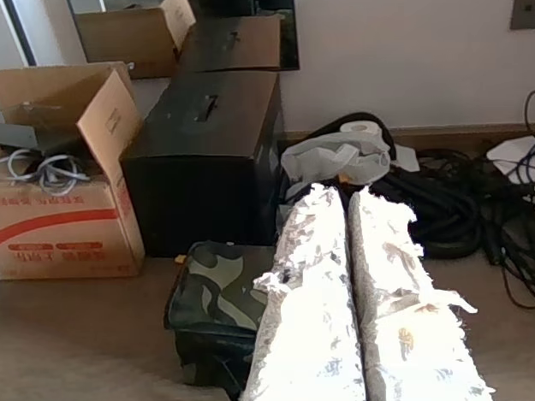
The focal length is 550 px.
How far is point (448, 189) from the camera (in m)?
1.251
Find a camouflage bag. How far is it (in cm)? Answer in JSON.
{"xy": [216, 305], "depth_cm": 83.5}
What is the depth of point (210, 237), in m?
1.138
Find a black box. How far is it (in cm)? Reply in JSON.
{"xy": [201, 157], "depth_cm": 100.8}
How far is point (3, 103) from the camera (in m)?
1.179
